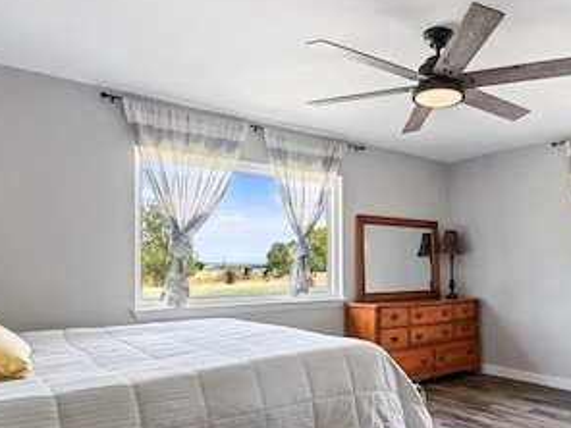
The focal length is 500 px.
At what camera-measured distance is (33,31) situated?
3.16 metres

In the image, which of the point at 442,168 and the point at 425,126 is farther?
the point at 442,168

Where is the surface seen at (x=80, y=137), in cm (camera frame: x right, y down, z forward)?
(-130, -47, 385)

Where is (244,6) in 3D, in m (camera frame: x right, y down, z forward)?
(-0.16, -0.97, 2.64)

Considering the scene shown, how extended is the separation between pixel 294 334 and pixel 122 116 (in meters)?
2.18

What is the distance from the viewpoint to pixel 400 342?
447 cm

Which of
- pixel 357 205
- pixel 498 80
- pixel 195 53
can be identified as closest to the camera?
pixel 498 80

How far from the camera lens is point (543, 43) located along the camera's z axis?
262cm

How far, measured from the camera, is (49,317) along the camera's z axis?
11.9 feet

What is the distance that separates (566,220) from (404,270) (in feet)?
5.71

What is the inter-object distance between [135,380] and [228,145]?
2698 mm

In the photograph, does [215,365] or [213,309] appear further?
[213,309]

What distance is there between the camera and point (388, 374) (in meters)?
2.26

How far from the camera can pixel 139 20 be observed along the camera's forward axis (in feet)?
9.51

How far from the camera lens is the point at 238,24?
111 inches

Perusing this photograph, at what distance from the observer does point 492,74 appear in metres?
2.36

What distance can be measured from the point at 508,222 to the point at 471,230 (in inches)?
19.3

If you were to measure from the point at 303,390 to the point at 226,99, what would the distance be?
8.33ft

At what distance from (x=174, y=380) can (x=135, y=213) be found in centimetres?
231

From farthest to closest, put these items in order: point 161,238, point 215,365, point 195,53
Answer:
1. point 161,238
2. point 195,53
3. point 215,365

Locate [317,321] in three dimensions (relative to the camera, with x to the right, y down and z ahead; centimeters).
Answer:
(32, 100, 460)

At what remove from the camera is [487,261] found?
198 inches
